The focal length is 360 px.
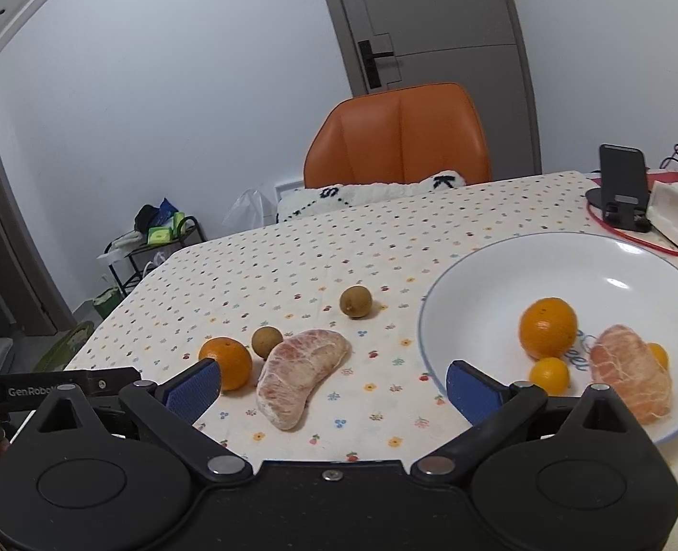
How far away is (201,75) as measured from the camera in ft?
5.016

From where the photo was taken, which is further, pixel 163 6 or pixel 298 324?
pixel 163 6

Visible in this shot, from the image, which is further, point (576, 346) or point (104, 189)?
point (104, 189)

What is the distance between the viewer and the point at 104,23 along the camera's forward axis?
1.342 meters

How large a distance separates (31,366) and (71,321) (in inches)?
20.22

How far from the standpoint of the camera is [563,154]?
129.6cm

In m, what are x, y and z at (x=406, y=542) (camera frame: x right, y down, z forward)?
(0.010, 0.037, 0.039)

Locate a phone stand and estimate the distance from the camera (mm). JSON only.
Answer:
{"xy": [621, 184], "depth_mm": 312}

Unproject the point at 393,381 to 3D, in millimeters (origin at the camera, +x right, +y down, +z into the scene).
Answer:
(36, 71, 230)

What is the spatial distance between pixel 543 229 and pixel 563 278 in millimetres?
125

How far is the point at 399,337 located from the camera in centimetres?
26.8

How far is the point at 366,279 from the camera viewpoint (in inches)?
13.89

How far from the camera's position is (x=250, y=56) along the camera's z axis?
1.477 metres

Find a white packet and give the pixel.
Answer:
(677, 213)

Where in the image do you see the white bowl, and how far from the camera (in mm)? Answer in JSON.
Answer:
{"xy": [474, 286], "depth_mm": 254}

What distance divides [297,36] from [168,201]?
3.788 feet

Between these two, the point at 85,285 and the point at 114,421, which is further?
the point at 85,285

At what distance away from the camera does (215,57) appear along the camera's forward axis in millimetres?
1482

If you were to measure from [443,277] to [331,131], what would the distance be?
729 millimetres

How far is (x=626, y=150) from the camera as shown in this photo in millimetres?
312
